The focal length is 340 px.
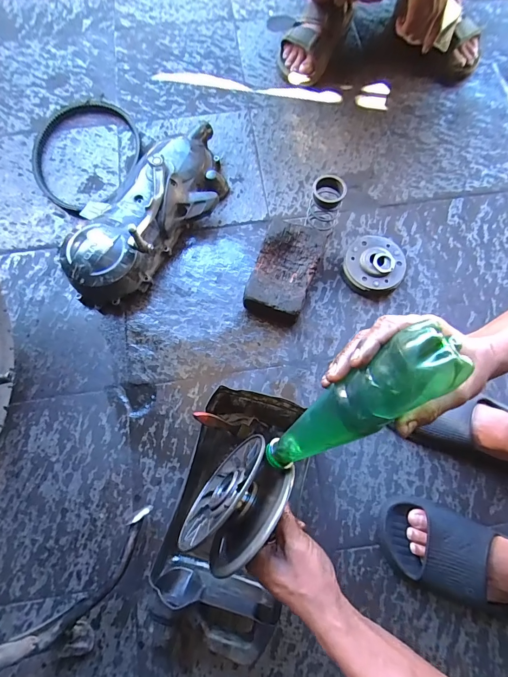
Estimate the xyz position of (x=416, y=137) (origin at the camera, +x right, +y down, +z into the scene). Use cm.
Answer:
(35.3, -43.6, 74.5)

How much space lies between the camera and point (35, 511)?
54.0cm

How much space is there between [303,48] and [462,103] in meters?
0.379

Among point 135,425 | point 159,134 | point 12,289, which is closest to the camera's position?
point 135,425

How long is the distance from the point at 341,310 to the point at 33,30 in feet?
3.291

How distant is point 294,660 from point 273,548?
0.896 ft

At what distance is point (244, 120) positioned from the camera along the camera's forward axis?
29.80 inches

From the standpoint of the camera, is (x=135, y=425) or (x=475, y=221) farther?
(x=475, y=221)

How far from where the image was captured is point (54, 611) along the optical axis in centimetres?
50.4

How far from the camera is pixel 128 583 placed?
20.26 inches

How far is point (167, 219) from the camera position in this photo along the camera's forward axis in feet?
2.043

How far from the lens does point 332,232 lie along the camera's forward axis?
2.246ft

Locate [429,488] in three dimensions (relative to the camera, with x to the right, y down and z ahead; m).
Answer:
(0.281, 0.241, 0.550)

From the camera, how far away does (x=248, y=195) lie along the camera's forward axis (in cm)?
70.9

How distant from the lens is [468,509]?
0.540 meters

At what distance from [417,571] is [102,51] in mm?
1217

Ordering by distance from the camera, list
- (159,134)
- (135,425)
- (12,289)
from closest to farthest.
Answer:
(135,425)
(12,289)
(159,134)

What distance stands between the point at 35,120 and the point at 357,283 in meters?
0.781

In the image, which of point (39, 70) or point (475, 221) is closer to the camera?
point (475, 221)

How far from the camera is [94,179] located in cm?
71.9

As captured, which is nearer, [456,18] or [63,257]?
[63,257]

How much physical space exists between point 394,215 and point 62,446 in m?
0.749

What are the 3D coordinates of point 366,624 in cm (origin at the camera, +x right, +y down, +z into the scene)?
(10.6, 27.1, 32.4)
